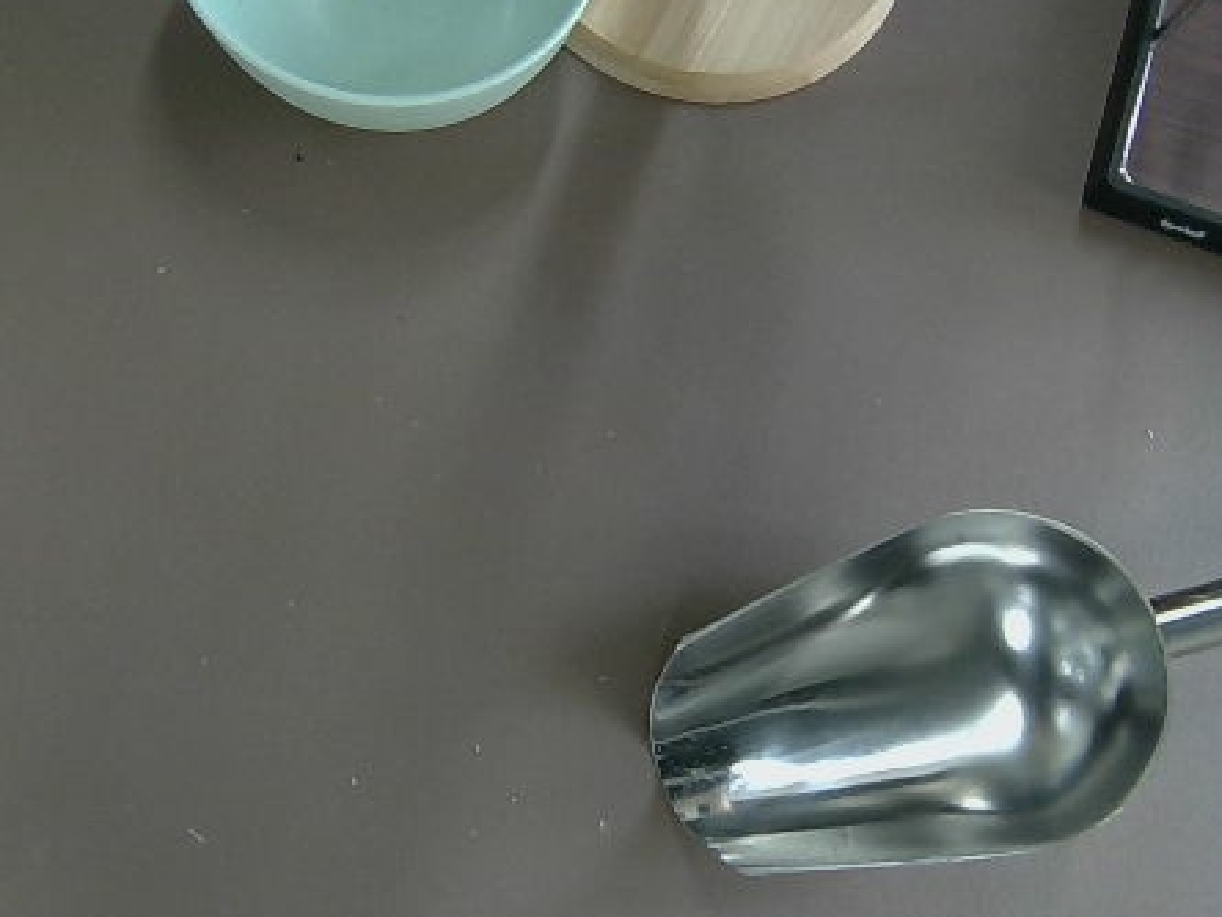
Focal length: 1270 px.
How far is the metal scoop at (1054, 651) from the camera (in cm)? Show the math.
Physical size ~ 9.2 cm
Opposite edges: (1044, 518), (1070, 836)
Size in the image = sqrt((1070 - 1044)**2 + (836 - 518)**2) = 319 px
Distance from the camera = focal length * physical size / size in the image = 1270 * 9.2 / 319 = 36.6 cm
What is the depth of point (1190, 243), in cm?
45.3
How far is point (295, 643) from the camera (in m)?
0.389
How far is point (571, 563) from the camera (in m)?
0.404
